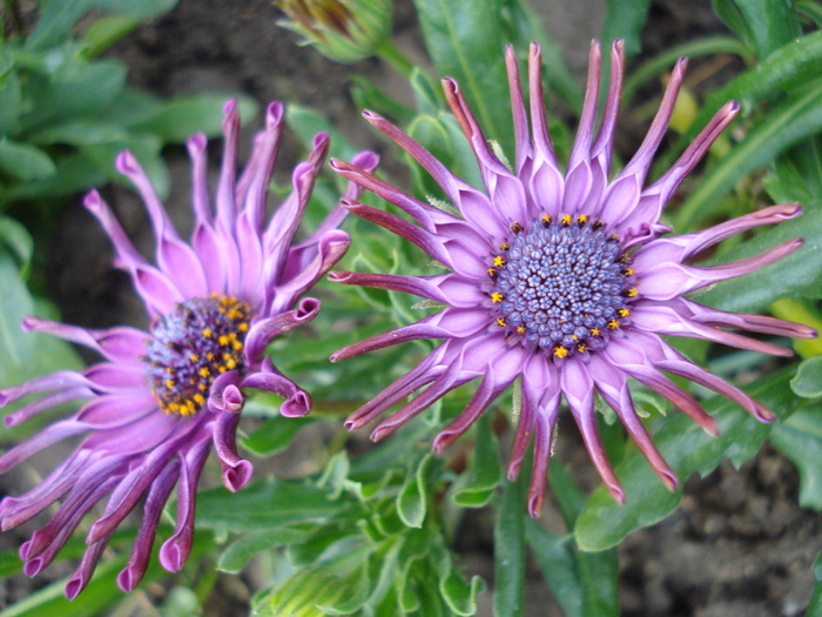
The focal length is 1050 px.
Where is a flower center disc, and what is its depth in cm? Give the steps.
Pixel: (561, 286)
Edges: (491, 292), (631, 279)
Size in pixels = √((631 - 491)² + (292 - 279)²) = 141 px
Real size ≈ 1.7 cm
Depth = focal length · real size / size in pixels = 1050 · 1.7 / 141 = 12.7 cm
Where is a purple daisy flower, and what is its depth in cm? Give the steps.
Pixel: (560, 279)
Edges: (331, 275), (814, 332)
Size in pixels = √((814 - 331)² + (332 - 275)²) = 486 px
Real size ≈ 5.6 cm
Depth = focal length · real size / size in pixels = 1050 · 5.6 / 486 = 12.1 cm
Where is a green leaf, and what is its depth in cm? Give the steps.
Pixel: (682, 461)
Edges: (577, 541), (790, 371)
Size in pixels = √((790 - 577)² + (541 - 371)²) = 273 px
Real size ≈ 3.5 cm
Depth = focal length · real size / size in pixels = 1050 · 3.5 / 273 = 13.5 cm
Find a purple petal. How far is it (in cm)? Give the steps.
Pixel: (588, 421)
Edges: (567, 361), (620, 503)
Size in pixels = √((620 - 567)² + (503 - 361)²) = 152 px
Real size ≈ 1.7 cm
Depth = focal length · real size / size in pixels = 1050 · 1.7 / 152 = 11.7 cm
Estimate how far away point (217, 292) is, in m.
0.144
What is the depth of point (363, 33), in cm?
14.7
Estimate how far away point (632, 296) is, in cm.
12.2
